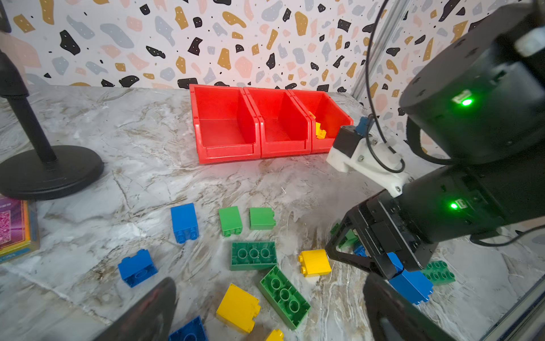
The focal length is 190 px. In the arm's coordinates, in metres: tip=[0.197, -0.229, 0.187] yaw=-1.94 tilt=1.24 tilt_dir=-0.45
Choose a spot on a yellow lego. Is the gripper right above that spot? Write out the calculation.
Yellow lego: pixel (239, 308)
Where the gripper would land: (233, 340)
Offset right in the image ≈ 0.001 m
Offset up in the image ≈ 0.023 m
Image right, in the arm's axes = (cos(yaw), sin(yaw)) = (cos(-1.94), sin(-1.94)) = (-0.361, -0.933)
Image up, in the arm's axes = (-sin(yaw), cos(yaw)) = (0.933, -0.361)
Move = offset right * image right + offset up * image up = 0.001 * (-0.361, -0.933) + 0.023 * (0.933, -0.361) = (0.021, -0.009) m
Target = tip + move = (0.197, -0.229) + (0.021, -0.009) = (0.218, -0.238) m
Distance to move = sqrt(0.021^2 + (-0.009)^2) = 0.023 m
Lined up (within 0.02 m)? 0.023 >= 0.02, so no
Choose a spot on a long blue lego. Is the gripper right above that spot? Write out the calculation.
Long blue lego: pixel (192, 329)
Where the gripper would land: (233, 340)
Offset right in the image ≈ -0.047 m
Offset up in the image ≈ 0.005 m
Image right, in the arm's axes = (cos(yaw), sin(yaw)) = (cos(-1.94), sin(-1.94)) = (-0.361, -0.933)
Image up, in the arm's axes = (-sin(yaw), cos(yaw)) = (0.933, -0.361)
Move = offset right * image right + offset up * image up = -0.047 * (-0.361, -0.933) + 0.005 * (0.933, -0.361) = (0.022, 0.042) m
Target = tip + move = (0.197, -0.229) + (0.022, 0.042) = (0.219, -0.187) m
Distance to move = sqrt(0.022^2 + 0.042^2) = 0.047 m
Lined up (within 0.02 m)? 0.047 >= 0.02, so no
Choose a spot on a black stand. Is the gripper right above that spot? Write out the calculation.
Black stand: pixel (46, 173)
Where the gripper would land: (233, 340)
Offset right in the image ≈ -0.285 m
Offset up in the image ≈ 0.169 m
Image right, in the arm's axes = (cos(yaw), sin(yaw)) = (cos(-1.94), sin(-1.94)) = (-0.361, -0.933)
Image up, in the arm's axes = (-sin(yaw), cos(yaw)) = (0.933, -0.361)
Move = offset right * image right + offset up * image up = -0.285 * (-0.361, -0.933) + 0.169 * (0.933, -0.361) = (0.261, 0.205) m
Target = tip + move = (0.197, -0.229) + (0.261, 0.205) = (0.458, -0.024) m
Distance to move = sqrt(0.261^2 + 0.205^2) = 0.332 m
Lined up (within 0.02 m)? 0.332 >= 0.02, so no
